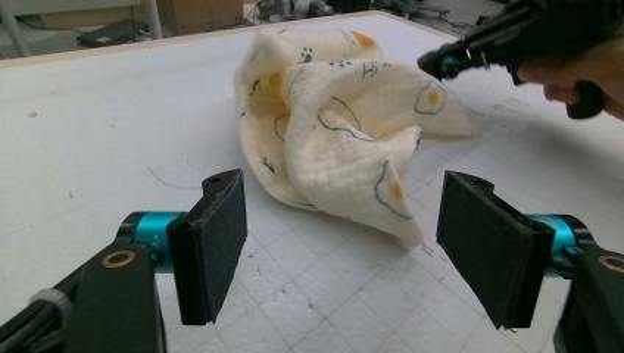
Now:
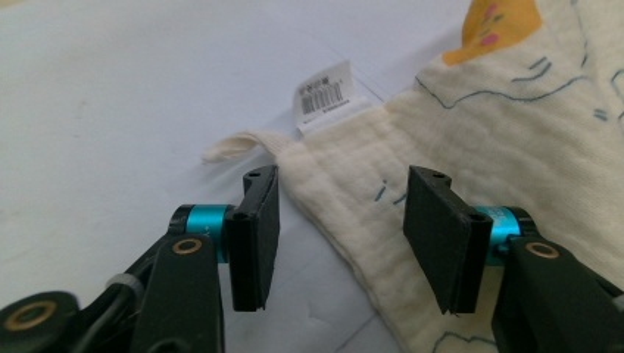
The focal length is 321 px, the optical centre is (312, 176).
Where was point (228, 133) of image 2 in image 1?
[224, 102]
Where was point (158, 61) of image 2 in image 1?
[188, 78]
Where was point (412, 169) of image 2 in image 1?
on the gripper
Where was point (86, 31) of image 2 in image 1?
[149, 66]
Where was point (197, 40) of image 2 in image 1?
[209, 73]
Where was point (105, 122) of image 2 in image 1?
[161, 96]
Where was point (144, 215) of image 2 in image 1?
[182, 124]
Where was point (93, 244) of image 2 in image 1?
[157, 131]
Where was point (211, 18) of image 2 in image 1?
[216, 66]
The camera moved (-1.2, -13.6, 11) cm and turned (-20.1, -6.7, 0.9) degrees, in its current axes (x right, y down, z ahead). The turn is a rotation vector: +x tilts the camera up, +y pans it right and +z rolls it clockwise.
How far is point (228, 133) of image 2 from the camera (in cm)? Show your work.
In image 1: (224, 102)
Lens distortion: small
Without the rotation = (224, 102) rotated by (20.1, 6.7, -0.9) degrees = (251, -28)
Disparity in y = -28 - 133 = -161 px
Pixels from centre = -28 - 176 = -204 px
Depth = (focal length × move down - pixels from centre × move ahead) / disparity = (321 × (-13.6) - (-204) × 11) / (-161) = (-4365.6 - (-2244)) / (-161) = -2121.6 / (-161) = 13.2 cm
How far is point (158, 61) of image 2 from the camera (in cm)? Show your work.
In image 1: (188, 78)
Lens distortion: small
Without the rotation = (188, 78) rotated by (20.1, 6.7, -0.9) degrees = (208, -56)
Disparity in y = -56 - 61 = -117 px
Pixels from centre = -56 - 176 = -232 px
Depth = (focal length × move down - pixels from centre × move ahead) / disparity = (321 × (-13.6) - (-232) × 11) / (-117) = (-4365.6 - (-2552)) / (-117) = -1813.6 / (-117) = 15.5 cm
